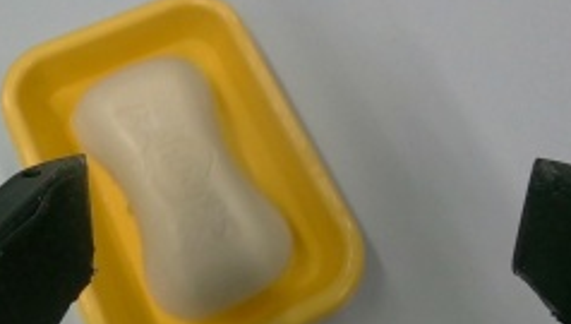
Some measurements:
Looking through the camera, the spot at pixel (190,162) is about 170 mm away.
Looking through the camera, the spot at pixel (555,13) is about 263 mm away.
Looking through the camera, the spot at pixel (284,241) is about 172 mm away.
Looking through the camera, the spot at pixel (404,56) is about 243 mm away.
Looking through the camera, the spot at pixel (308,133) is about 225 mm away.
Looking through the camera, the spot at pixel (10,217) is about 68 mm away.
